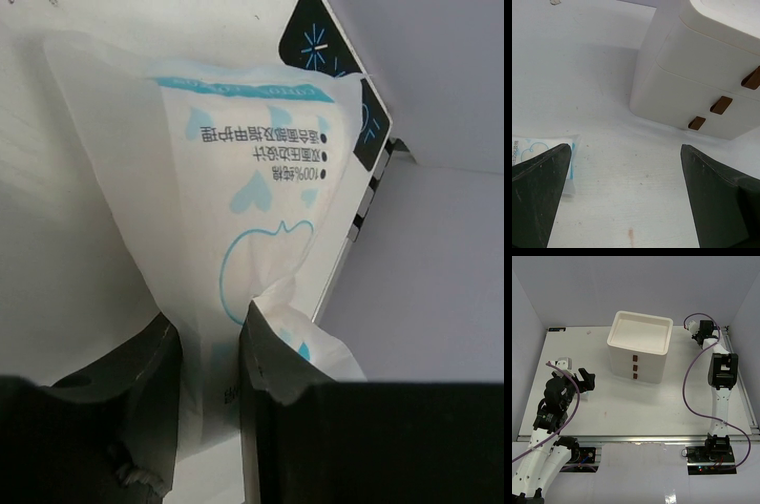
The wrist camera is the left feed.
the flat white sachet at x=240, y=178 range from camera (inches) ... 4
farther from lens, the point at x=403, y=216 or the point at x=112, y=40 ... point at x=403, y=216
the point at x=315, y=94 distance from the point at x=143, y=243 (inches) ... 3
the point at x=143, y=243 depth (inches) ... 4
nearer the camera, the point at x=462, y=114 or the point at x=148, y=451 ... point at x=148, y=451
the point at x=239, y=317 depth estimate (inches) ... 5
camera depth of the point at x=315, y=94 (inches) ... 5
